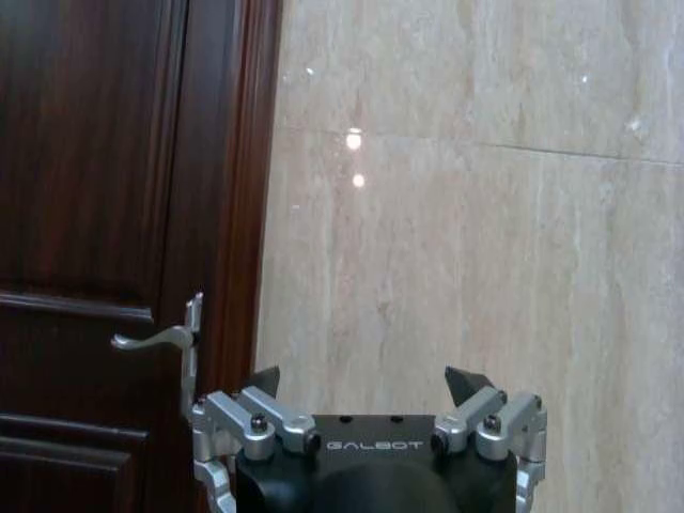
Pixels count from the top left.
the surface at (48, 353)–the surface at (304, 260) distance (centimeters) = 43
the surface at (42, 162) z-depth (centimeters) = 54
front-most of the surface at (304, 260), the surface at (17, 278) = surface at (304, 260)
camera depth of the surface at (325, 70) (centimeters) = 43
depth reading for the surface at (429, 364) (centimeters) = 40
the surface at (525, 39) depth (from camera) (centimeters) = 42
